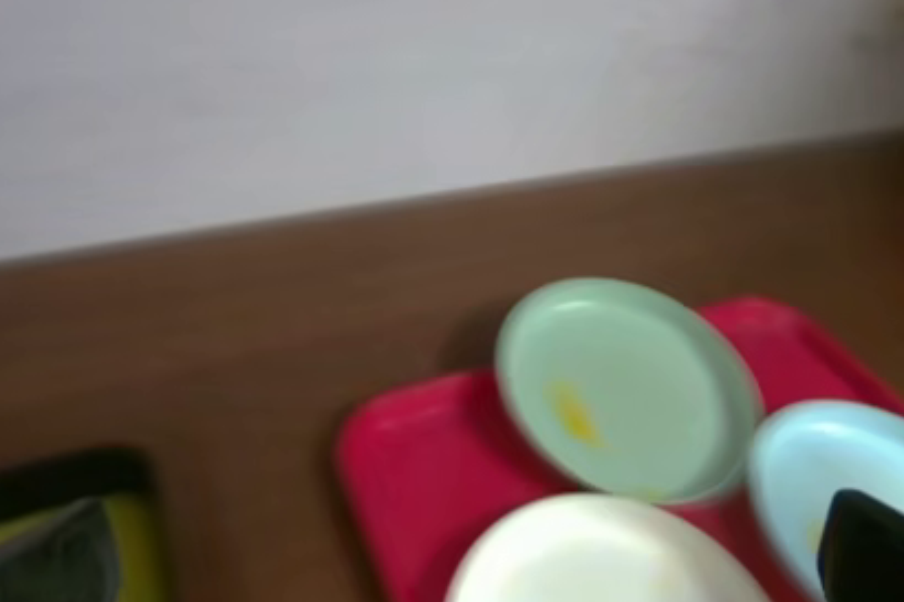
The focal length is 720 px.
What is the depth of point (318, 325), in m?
0.54
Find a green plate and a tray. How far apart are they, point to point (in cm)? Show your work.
Green plate: at (631, 398), depth ≈ 51.8 cm
Tray: at (439, 466), depth ≈ 45.8 cm
Gap across the image ≈ 14.0 cm
Depth gap = 51.8 - 45.8 = 6.0 cm
Total distance = sqrt(gap across the image^2 + depth gap^2) = sqrt(14.0^2 + 6.0^2) = 15.2 cm
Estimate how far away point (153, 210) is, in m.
0.56
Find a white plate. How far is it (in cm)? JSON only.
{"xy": [600, 592], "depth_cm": 41.0}
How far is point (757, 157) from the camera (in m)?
0.85
